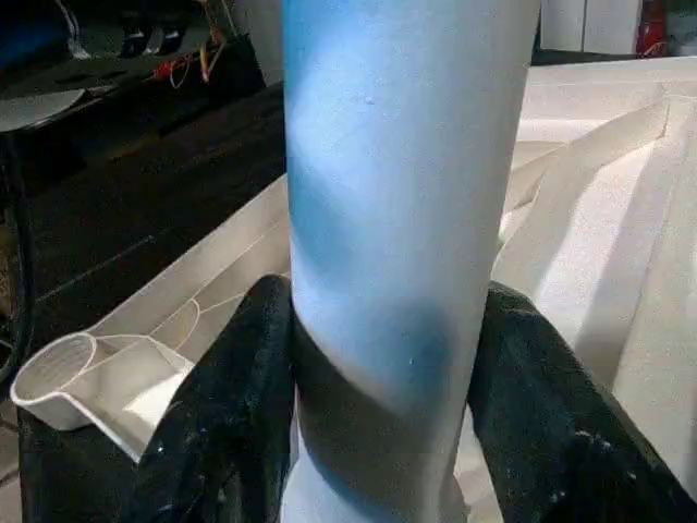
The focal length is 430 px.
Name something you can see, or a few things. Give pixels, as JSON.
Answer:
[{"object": "empty round socket", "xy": [54, 372]}]

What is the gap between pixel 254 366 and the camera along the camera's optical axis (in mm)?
70

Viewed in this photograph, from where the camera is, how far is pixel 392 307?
72mm

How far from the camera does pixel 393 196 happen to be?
65 mm

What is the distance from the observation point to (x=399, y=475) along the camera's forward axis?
87 mm

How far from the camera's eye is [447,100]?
6.0cm

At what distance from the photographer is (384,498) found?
8.9cm

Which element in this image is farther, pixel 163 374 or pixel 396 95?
pixel 163 374

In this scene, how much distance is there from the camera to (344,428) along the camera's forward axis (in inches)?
3.33

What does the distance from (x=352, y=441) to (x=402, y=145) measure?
0.188 ft

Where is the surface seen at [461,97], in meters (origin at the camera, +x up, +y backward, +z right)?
(0.024, -0.061, 0.016)

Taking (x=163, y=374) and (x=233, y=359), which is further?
(x=163, y=374)

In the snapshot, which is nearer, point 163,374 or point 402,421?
point 402,421

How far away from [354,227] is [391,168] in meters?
0.011

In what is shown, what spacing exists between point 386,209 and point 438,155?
11 mm

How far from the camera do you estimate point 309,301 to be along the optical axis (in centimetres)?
7.9

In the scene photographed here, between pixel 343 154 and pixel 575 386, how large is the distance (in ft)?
0.169

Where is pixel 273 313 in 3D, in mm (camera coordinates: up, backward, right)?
(-9, -83, -14)
